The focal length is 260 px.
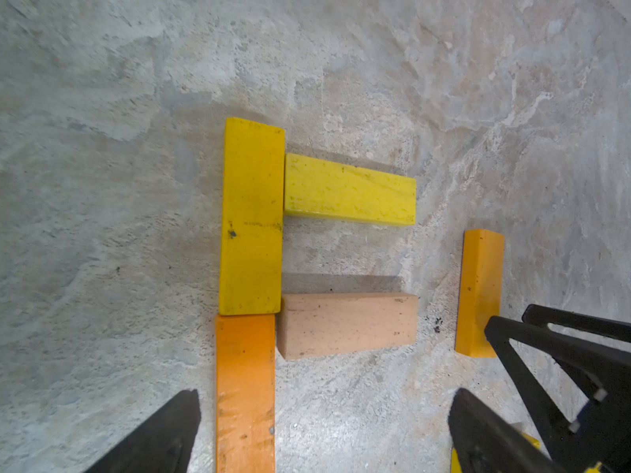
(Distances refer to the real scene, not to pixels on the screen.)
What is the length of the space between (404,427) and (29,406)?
19.5 cm

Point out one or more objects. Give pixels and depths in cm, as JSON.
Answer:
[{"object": "lighter yellow bar", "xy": [350, 190], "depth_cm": 15.1}, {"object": "orange bar", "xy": [245, 393], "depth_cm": 12.5}, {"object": "tan bar", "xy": [348, 325], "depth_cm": 14.5}]

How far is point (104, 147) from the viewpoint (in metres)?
0.121

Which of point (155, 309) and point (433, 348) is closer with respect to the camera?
point (155, 309)

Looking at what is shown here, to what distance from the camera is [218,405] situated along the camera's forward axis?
4.73 inches

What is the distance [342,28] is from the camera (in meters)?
0.171

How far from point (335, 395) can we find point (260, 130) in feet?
0.477

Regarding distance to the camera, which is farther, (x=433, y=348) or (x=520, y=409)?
(x=520, y=409)

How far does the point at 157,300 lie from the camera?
0.125m

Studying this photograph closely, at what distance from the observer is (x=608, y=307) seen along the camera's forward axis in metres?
0.290

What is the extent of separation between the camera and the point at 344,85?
0.169 metres

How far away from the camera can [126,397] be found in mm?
118

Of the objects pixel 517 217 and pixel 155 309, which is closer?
pixel 155 309

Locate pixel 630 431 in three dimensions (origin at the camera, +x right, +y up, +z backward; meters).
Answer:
(0.152, -0.088, -0.118)

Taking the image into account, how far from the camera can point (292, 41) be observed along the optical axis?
15.7 cm

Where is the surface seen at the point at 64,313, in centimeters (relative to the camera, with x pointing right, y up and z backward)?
(-10.4, -3.0, -11.2)

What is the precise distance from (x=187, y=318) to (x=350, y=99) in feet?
0.496

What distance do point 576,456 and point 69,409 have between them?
0.815 ft
